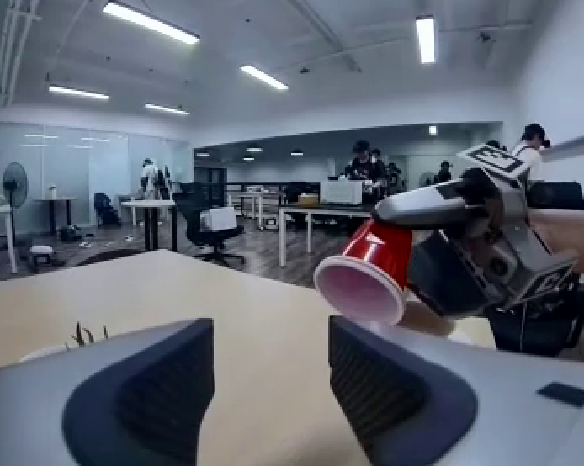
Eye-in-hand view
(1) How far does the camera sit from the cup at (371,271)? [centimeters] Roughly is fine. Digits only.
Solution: 17
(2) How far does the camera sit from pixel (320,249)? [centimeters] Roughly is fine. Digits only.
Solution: 380
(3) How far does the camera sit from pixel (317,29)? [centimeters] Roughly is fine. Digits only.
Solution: 306
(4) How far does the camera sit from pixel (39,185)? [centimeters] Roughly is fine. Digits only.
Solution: 347
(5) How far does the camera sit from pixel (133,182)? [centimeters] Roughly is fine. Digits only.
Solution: 507
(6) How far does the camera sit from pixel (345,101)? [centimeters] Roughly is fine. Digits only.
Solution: 461
